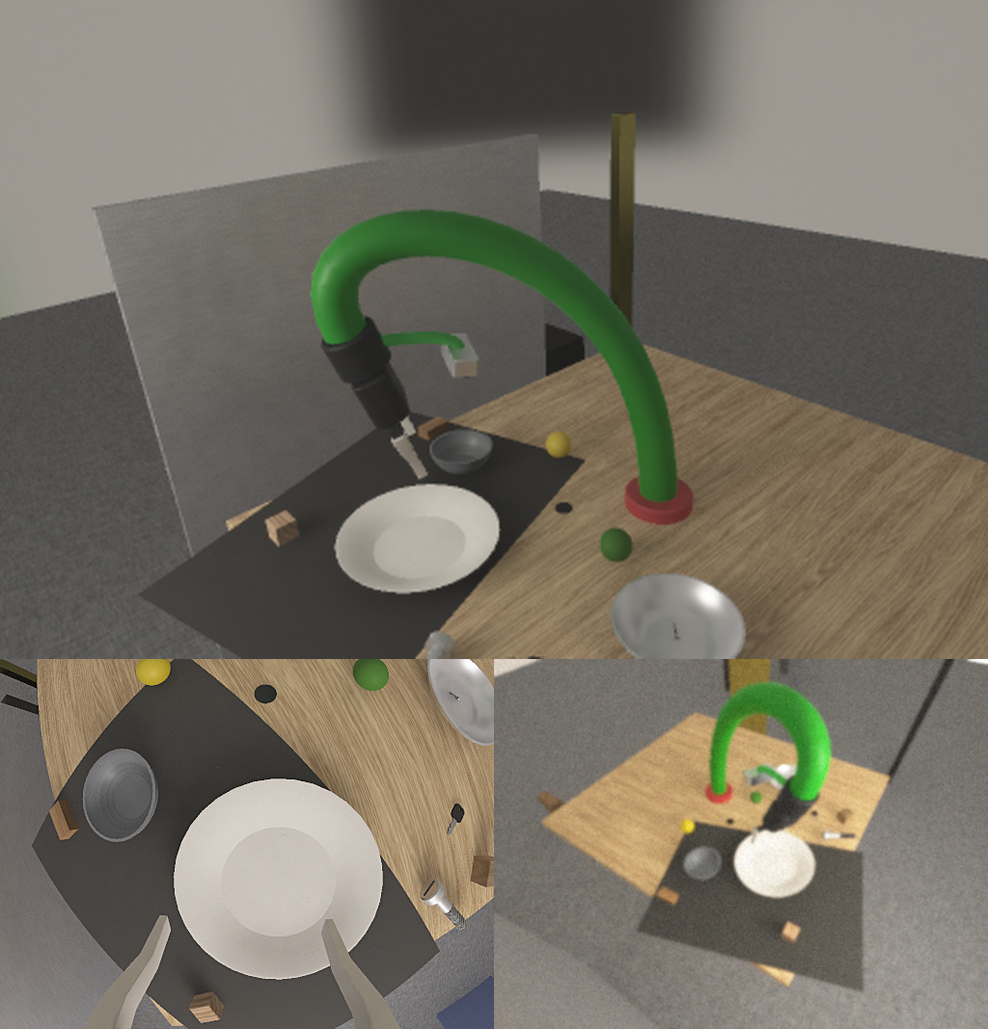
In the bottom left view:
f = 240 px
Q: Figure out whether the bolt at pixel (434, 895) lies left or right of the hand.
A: right
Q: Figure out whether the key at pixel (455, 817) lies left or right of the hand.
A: right
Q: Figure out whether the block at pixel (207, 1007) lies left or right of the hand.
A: left
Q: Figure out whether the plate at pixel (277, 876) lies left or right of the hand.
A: right
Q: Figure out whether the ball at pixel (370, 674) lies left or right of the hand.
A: right
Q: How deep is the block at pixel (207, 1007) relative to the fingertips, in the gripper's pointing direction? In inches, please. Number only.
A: 1.7
